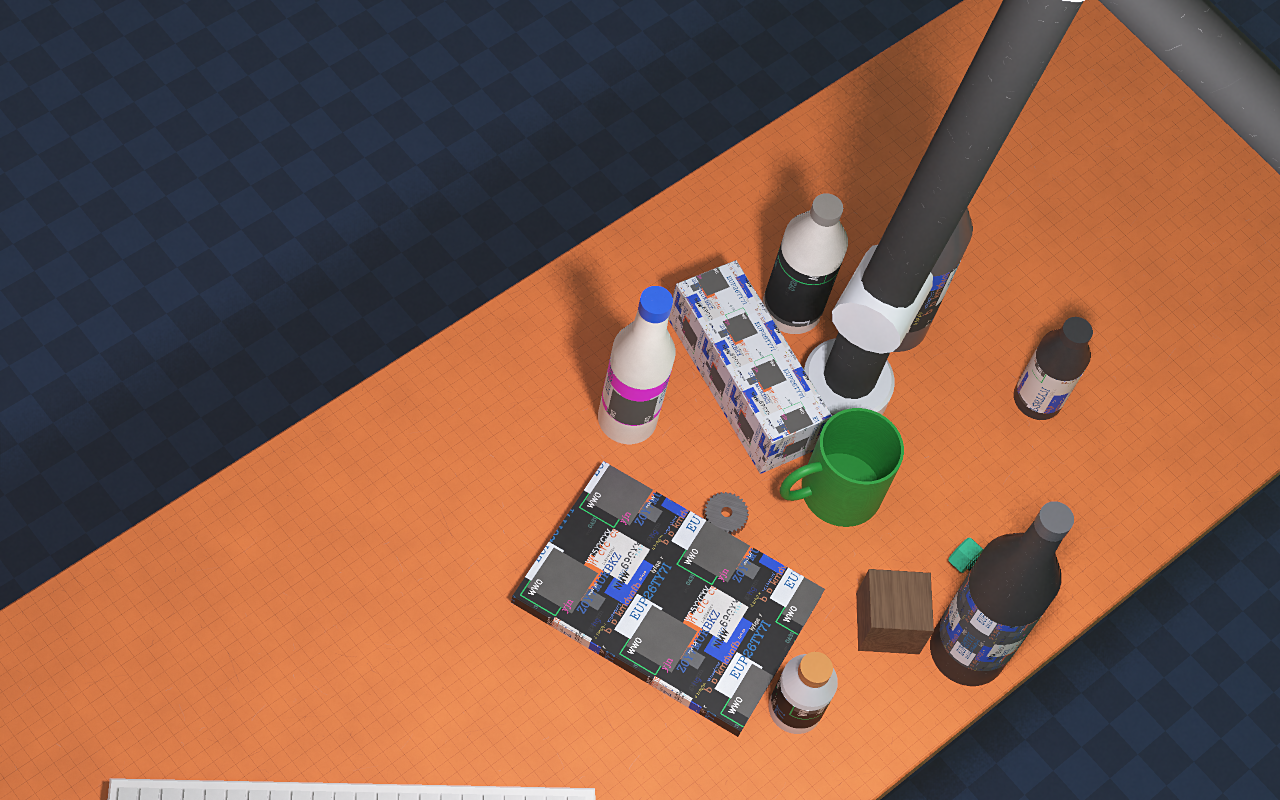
the depth at the cube @ 894,611?
2.08 metres.

the depth at the gear @ 726,506?
2.16 metres.

the depth at pixel 856,173?
2.39 metres.

the depth at pixel 125,58?
3.12 metres.

